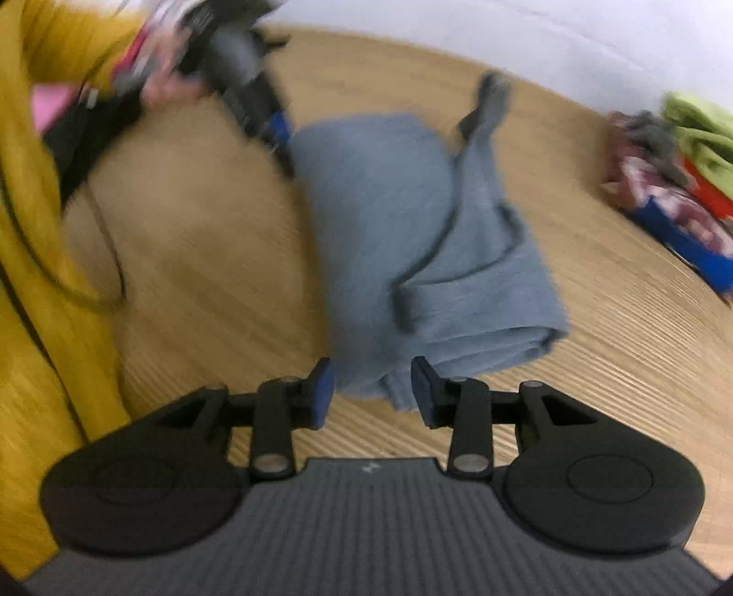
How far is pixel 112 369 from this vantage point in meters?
0.227

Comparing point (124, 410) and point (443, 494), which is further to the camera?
point (124, 410)

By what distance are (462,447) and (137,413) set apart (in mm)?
259

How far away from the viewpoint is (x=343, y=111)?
439mm

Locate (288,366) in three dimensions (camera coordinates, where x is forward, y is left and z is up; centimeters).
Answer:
(24.4, 6.4, -4.3)

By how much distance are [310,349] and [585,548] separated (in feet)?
0.765

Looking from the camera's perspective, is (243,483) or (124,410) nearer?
(243,483)

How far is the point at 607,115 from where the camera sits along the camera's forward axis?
0.477 meters

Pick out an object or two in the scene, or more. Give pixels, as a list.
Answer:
- loose strip [486,138]

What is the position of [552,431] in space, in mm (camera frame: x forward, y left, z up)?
(67, -41, -28)

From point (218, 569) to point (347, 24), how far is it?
93.6 cm

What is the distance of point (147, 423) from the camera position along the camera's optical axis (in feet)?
0.222

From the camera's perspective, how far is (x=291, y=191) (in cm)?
36.9

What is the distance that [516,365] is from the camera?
0.799 ft

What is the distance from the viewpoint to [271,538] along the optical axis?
4.1cm

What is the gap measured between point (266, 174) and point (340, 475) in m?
0.406

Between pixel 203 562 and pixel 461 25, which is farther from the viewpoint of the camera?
pixel 461 25

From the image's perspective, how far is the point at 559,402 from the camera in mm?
83
